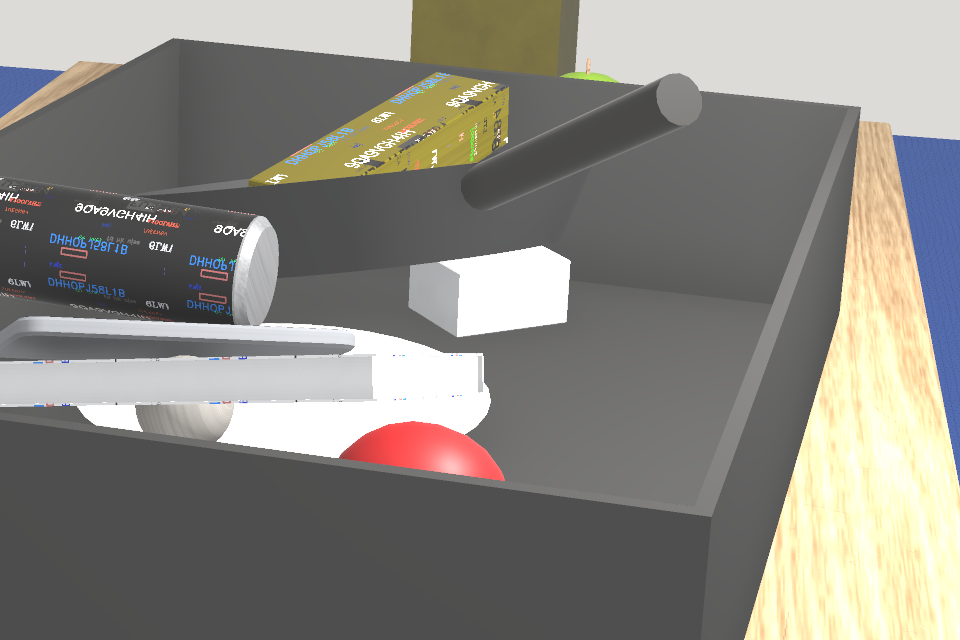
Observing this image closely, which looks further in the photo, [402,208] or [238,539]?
[402,208]

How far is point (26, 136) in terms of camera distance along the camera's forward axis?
116.2cm

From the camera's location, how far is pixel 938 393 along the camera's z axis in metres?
1.208

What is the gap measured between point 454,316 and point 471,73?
0.162 m

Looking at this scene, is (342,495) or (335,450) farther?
(335,450)

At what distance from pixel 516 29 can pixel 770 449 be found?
2.476 meters

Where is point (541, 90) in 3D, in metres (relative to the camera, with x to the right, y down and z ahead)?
(0.035, -0.129, 1.321)

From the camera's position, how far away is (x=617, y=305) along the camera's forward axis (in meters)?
1.311

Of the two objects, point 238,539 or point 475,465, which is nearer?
point 238,539

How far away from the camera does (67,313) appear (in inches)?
48.93

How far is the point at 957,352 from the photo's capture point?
4171 mm

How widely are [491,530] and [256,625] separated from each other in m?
0.091

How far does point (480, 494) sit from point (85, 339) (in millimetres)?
284

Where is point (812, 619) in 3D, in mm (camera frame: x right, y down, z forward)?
(134, 121, 944)

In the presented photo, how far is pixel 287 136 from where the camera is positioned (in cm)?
136.4

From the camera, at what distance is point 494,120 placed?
1.278 meters

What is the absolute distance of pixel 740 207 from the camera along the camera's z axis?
51.75 inches
